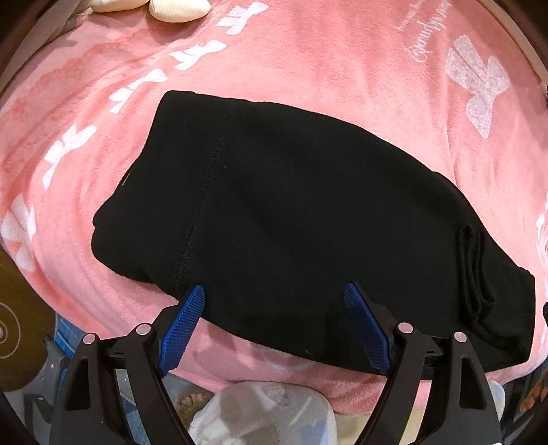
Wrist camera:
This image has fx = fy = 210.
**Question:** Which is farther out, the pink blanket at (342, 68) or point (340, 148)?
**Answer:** the pink blanket at (342, 68)

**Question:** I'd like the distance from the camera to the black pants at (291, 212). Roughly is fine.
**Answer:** ~5 in

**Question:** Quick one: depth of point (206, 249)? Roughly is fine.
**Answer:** ~5 in

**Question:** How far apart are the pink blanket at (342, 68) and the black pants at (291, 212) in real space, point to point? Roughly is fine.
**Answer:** ~13 in

